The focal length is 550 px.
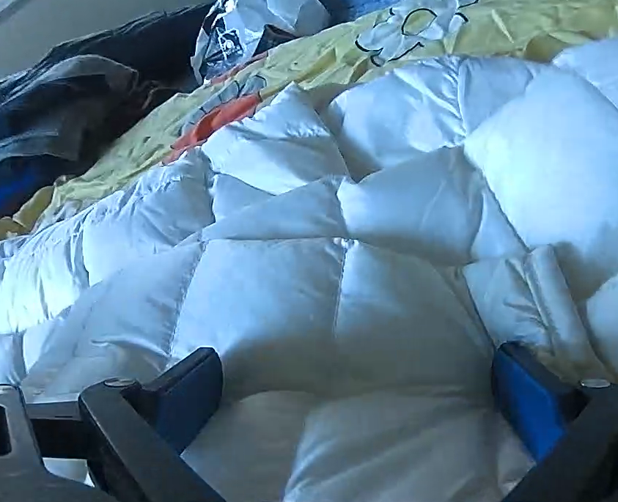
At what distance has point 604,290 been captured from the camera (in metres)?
0.12

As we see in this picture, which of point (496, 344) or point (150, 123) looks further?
point (150, 123)

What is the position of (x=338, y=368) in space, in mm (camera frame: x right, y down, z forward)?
(7, 30, 138)

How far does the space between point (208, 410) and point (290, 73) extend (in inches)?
14.37

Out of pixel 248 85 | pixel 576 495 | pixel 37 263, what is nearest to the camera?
pixel 576 495

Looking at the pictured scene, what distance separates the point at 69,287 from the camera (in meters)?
0.26

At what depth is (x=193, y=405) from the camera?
12.1 centimetres

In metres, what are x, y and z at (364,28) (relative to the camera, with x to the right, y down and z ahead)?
(0.044, -0.186, 0.429)

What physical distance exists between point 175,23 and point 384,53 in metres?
0.55

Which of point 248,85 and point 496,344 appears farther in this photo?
point 248,85

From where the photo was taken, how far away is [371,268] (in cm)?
15.3

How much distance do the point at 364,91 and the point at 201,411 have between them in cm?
17.2

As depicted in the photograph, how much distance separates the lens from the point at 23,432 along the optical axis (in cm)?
7.2

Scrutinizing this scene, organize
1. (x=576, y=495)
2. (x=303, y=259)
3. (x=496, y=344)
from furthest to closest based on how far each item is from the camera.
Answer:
(x=303, y=259) → (x=496, y=344) → (x=576, y=495)

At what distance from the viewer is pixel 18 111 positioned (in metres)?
0.56

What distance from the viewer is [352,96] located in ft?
0.81

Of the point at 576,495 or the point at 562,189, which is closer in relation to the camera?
the point at 576,495

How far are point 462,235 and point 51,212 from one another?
0.46 metres

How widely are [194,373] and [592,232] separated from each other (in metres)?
0.11

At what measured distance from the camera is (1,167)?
553 mm

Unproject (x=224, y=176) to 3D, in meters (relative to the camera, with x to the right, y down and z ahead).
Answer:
(-0.040, -0.034, 0.252)

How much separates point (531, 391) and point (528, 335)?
2.2 centimetres

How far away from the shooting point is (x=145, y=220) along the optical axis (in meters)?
0.25
